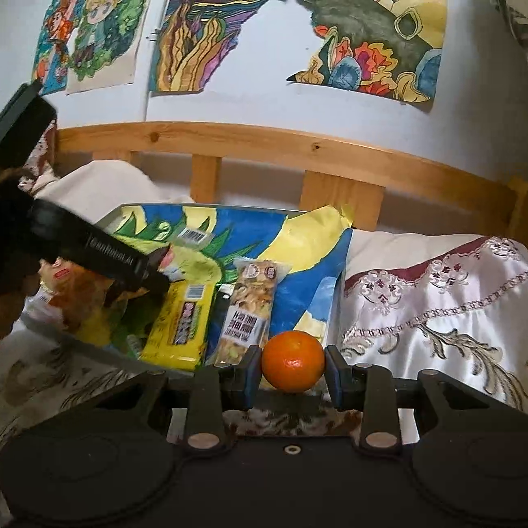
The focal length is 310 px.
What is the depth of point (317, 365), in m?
0.131
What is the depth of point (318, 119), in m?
0.441
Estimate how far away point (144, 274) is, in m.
0.177
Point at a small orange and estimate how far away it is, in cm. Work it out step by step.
Position in the image: (293, 356)
Edge pixels: (293, 330), (293, 392)
Span in the image = 392 - 330 = 62 px
True span ≈ 2.8 cm
Depth = focal length × true span / span in the image = 310 × 2.8 / 62 = 14.0 cm
